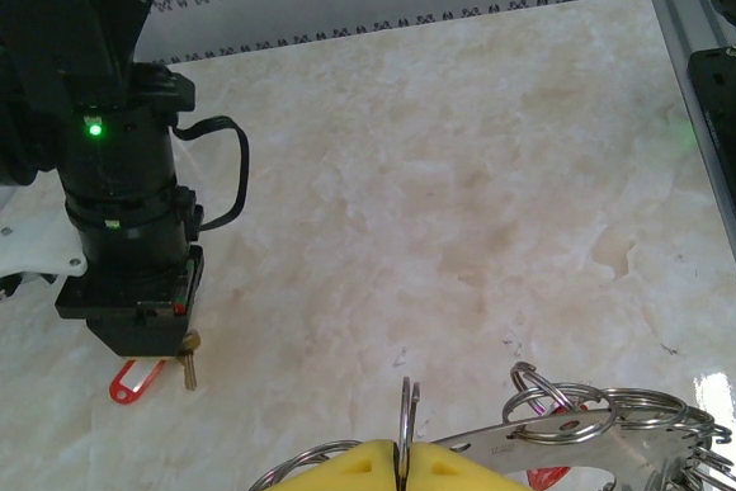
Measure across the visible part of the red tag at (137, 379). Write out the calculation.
Physical size ~ 2.3 cm
Edges: (123, 366), (147, 387)
Size in the image = sqrt((147 - 123)**2 + (387 - 366)**2) = 32 px
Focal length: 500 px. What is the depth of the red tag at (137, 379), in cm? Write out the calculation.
Distance = focal length * physical size / size in the image = 500 * 2.3 / 32 = 35.9 cm
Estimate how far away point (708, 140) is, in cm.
38.4
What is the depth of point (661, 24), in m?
0.48
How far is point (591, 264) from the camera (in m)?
0.34
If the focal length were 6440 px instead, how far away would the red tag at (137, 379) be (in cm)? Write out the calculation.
Distance = focal length * physical size / size in the image = 6440 * 2.3 / 32 = 462.9 cm
